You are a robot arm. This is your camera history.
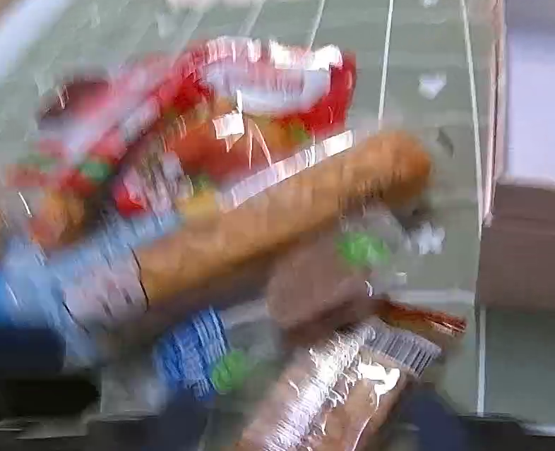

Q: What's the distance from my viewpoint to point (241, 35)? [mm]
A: about 339 mm
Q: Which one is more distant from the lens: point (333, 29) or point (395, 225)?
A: point (333, 29)
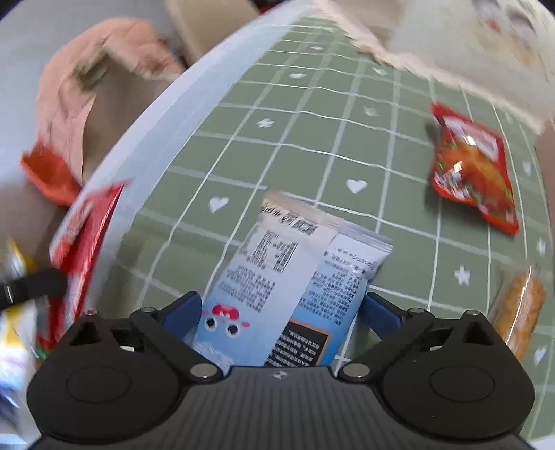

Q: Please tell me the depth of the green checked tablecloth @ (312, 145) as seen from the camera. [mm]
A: about 213 mm
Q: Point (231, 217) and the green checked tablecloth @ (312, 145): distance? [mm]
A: about 93 mm
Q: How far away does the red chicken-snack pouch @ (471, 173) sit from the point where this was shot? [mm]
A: about 164 mm
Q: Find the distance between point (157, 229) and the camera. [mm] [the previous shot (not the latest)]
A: about 199 mm
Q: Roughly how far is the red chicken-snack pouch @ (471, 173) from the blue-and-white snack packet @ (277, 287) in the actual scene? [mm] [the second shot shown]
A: about 178 mm
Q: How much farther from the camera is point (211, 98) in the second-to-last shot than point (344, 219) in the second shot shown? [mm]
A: 89 mm
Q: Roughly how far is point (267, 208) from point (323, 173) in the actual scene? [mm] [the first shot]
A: about 26 mm
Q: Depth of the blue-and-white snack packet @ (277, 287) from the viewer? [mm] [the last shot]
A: about 146 mm
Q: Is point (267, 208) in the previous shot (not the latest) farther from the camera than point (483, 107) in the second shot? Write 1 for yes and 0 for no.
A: 0
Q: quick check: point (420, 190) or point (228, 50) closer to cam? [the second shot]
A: point (420, 190)
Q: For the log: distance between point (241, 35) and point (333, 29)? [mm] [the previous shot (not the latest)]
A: about 63 mm
